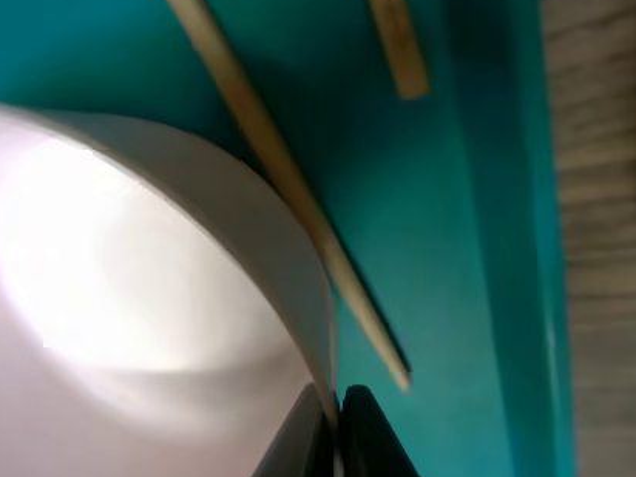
the surface at 57,298 camera distance: 13.2 centimetres.
sensor-to-surface at 270,88 distance: 11.4 centimetres.
est. distance the surface at 10,158 to the surface at 178,473: 8.9 centimetres.
larger camera distance the surface at 558,67 or the surface at 178,473: The surface at 178,473.
Euclidean the surface at 320,119–the surface at 270,88: 1.3 centimetres.
dist the surface at 477,85 to the surface at 558,67: 1.7 centimetres.
the surface at 320,119 distance to camera: 11.5 centimetres.
